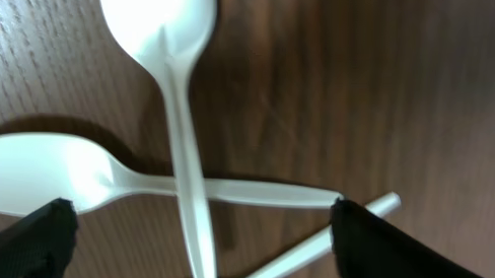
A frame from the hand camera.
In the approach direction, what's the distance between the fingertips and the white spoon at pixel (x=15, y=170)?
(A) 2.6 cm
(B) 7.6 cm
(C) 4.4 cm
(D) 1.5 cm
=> A
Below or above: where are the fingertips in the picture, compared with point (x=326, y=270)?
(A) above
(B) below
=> A
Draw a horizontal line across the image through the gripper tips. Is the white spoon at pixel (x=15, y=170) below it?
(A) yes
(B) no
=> B
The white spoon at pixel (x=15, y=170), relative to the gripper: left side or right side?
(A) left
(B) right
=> A
